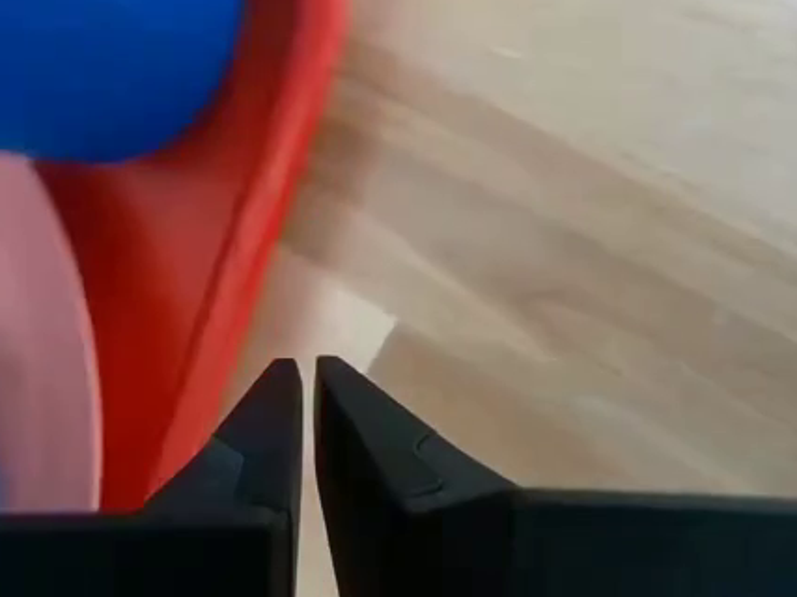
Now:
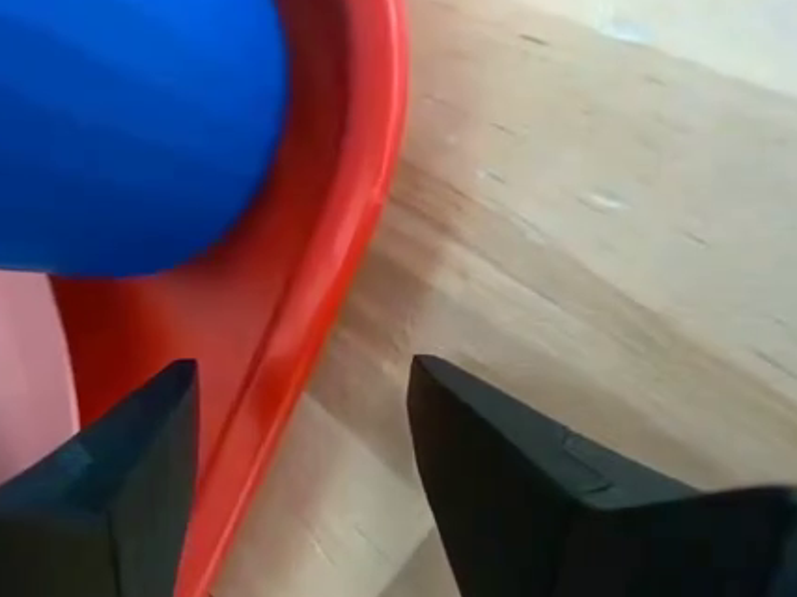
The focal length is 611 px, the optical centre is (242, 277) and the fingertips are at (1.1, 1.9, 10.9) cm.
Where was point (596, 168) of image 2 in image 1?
[498, 24]
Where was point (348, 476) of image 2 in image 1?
[325, 307]
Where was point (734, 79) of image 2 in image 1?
out of view
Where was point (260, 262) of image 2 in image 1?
[225, 146]
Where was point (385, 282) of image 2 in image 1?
[338, 142]
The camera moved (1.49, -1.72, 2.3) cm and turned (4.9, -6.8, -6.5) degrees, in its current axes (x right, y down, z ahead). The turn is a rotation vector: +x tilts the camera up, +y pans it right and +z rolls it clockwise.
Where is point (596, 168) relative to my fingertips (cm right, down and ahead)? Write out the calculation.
Same point in image 1: (498, 24)
Lens distortion: small
Without the rotation = (498, 24) rotated by (-4.9, 6.8, 6.5) degrees = (604, 105)
Parallax in y = 105 - 168 = -63 px
Pixels from centre = 105 - 277 = -172 px
Depth = (focal length · move down - pixels from centre · move ahead) / parallax = (611 · (-1.72) - (-172) · 2.3) / (-63) = (-1050.92 - (-395.6)) / (-63) = -655.32 / (-63) = 10.4 cm
Right of the camera = (x - centre x) · depth / focal length = (596 - 242) · 10.4 / 611 = 6.0 cm
Down from the camera = (y - centre y) · depth / focal length = (168 - 277) · 10.4 / 611 = -1.9 cm
Offset = (right, down, depth) - fingertips = (6.0, -1.9, 10.4) - (1.1, 1.9, 10.9) = (4.9, -3.8, -0.5) cm
Would closing now pinch that exact spot? no
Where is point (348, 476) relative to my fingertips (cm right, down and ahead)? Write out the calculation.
Same point in image 1: (325, 307)
Lens distortion: small
Without the rotation = (325, 307) rotated by (-4.9, 6.8, 6.5) degrees = (394, 375)
Parallax in y = 375 - 476 = -101 px
Pixels from centre = 375 - 277 = 98 px
Depth = (focal length · move down - pixels from centre · move ahead) / parallax = (611 · (-1.72) - 98 · 2.3) / (-101) = (-1050.92 - 225.4) / (-101) = -1276.32 / (-101) = 12.6 cm
Right of the camera = (x - centre x) · depth / focal length = (348 - 242) · 12.6 / 611 = 2.2 cm
Down from the camera = (y - centre y) · depth / focal length = (476 - 277) · 12.6 / 611 = 4.1 cm
Offset = (right, down, depth) - fingertips = (2.2, 4.1, 12.6) - (1.1, 1.9, 10.9) = (1.1, 2.2, 1.7) cm
Would closing now pinch that exact spot? no
